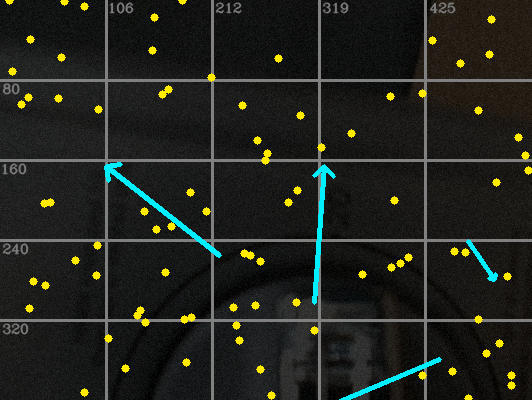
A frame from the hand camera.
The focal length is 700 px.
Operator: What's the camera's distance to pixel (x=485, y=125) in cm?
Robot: Roughly 8.1 cm
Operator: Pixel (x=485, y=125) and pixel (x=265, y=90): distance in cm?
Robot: Roughly 2.6 cm
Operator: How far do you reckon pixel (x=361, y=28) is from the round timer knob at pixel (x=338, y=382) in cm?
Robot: Roughly 29.7 cm
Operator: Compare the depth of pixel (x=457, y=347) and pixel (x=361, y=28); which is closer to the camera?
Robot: Pixel (x=457, y=347)
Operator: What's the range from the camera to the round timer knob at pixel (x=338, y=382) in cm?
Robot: Roughly 6.6 cm
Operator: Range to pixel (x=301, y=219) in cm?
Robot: Roughly 7.6 cm
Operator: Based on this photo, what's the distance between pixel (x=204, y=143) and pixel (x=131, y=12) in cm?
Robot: Roughly 28.1 cm
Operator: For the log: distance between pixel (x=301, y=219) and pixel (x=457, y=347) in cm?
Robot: Roughly 2.2 cm
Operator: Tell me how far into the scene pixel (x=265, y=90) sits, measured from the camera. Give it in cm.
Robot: Roughly 7.7 cm
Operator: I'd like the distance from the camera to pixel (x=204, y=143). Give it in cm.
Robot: Roughly 7.5 cm
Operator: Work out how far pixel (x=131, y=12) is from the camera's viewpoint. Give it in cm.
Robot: Roughly 33.7 cm
